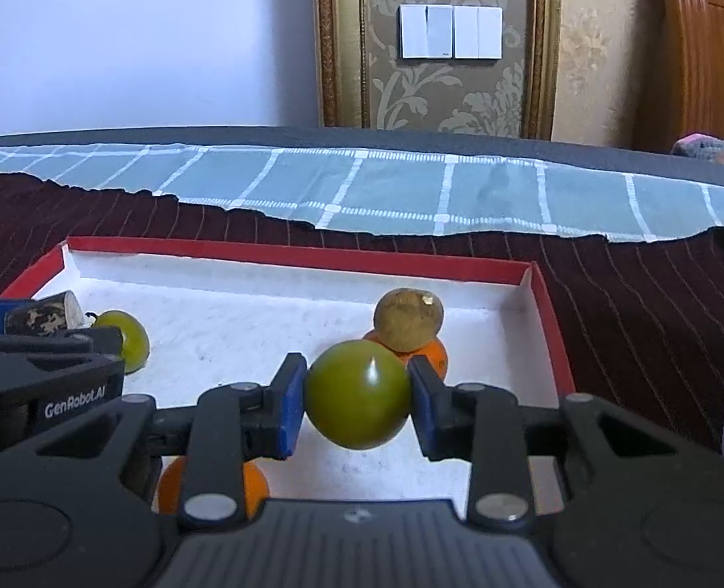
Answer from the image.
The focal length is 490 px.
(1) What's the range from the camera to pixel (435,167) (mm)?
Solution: 464
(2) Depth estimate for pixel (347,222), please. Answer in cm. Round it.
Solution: 40
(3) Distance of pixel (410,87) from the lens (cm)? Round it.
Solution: 77
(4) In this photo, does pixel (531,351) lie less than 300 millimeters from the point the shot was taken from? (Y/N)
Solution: Y.
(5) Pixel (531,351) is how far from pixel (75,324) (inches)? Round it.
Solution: 9
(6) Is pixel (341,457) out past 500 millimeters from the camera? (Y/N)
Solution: N.
